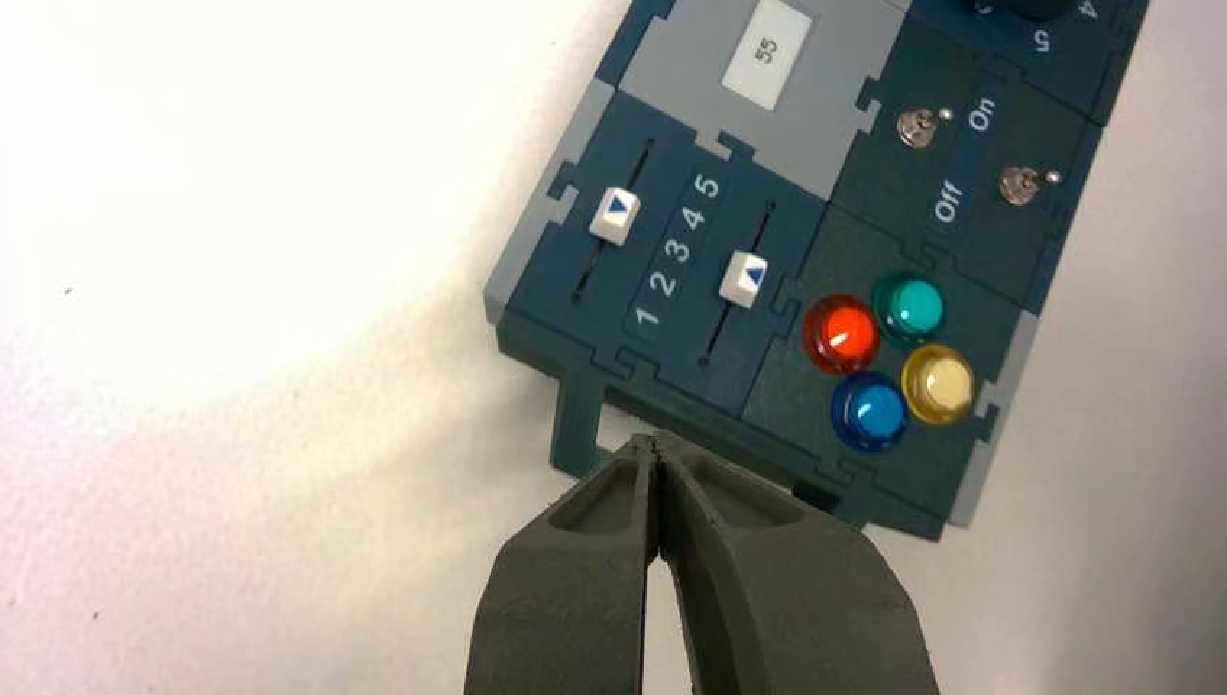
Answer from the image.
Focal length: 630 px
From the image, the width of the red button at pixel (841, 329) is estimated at 3.0 cm.
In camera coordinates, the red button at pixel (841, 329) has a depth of 25.1 cm.
